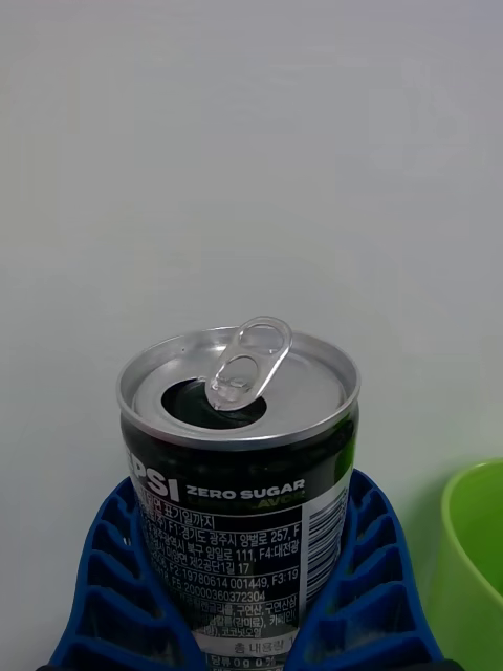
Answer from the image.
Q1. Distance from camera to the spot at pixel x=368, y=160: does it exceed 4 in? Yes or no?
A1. yes

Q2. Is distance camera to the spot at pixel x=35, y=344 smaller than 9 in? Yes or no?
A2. yes

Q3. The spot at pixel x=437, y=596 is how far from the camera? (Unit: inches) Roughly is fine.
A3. ~11 in

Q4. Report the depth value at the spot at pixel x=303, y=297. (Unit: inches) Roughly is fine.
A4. ~8 in

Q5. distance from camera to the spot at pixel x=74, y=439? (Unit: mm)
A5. ~180 mm

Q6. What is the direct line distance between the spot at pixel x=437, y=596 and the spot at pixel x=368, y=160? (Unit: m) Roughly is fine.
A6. ~0.27 m

